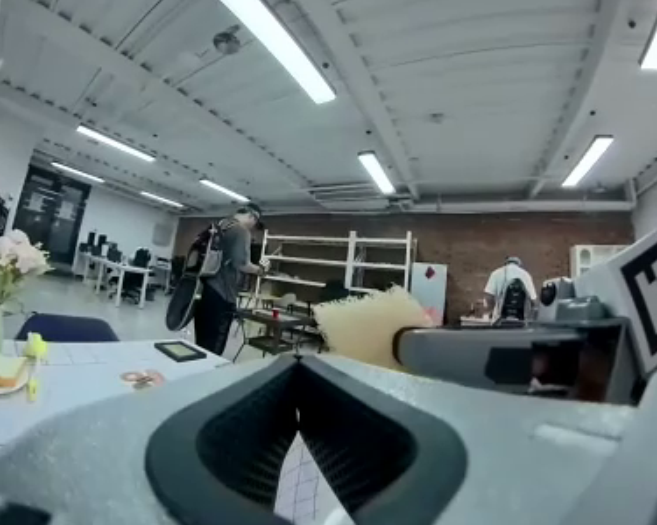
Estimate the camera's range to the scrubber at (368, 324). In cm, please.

That's 17.5 centimetres.

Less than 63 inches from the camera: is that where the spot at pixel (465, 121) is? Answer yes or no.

no

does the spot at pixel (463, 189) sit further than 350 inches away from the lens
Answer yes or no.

no

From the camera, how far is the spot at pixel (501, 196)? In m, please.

4.175 metres.

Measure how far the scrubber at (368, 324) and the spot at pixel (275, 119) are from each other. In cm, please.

326.5 centimetres or so.

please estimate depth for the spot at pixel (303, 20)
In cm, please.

147.2 centimetres from the camera.

